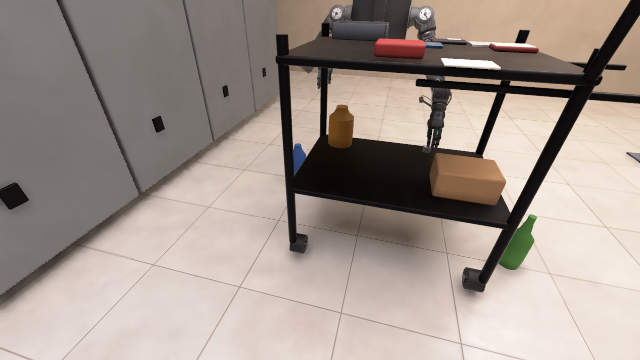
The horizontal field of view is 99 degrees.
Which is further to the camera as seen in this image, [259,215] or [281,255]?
[259,215]

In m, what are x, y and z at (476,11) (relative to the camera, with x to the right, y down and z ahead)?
(2.008, -2.162, 3.533)

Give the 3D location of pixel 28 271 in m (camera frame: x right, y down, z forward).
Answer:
(-1.114, 0.350, 1.052)

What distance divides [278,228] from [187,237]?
1.451 ft

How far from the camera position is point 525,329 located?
0.993 metres

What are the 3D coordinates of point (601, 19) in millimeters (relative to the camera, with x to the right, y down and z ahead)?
(3348, -1909, 3274)

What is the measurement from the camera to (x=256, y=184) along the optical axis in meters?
1.744

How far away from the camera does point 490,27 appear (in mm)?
3582

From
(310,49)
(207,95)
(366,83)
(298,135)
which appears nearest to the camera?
(310,49)

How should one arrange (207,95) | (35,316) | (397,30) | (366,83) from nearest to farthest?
(35,316)
(397,30)
(207,95)
(366,83)

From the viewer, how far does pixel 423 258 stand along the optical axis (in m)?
1.261

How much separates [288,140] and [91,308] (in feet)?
3.206

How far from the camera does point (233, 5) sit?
204.4cm

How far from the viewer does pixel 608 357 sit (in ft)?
3.011

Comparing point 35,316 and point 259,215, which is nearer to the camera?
point 35,316

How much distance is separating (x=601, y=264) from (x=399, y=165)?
1025mm

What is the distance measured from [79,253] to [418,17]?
2.078 metres

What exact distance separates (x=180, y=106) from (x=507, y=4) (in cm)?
401.7

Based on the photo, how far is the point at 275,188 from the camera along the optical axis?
1711 mm

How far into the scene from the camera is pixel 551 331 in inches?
38.90

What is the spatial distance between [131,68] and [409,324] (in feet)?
5.472

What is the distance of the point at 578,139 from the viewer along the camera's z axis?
7.873 ft

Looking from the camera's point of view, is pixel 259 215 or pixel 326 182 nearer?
pixel 326 182
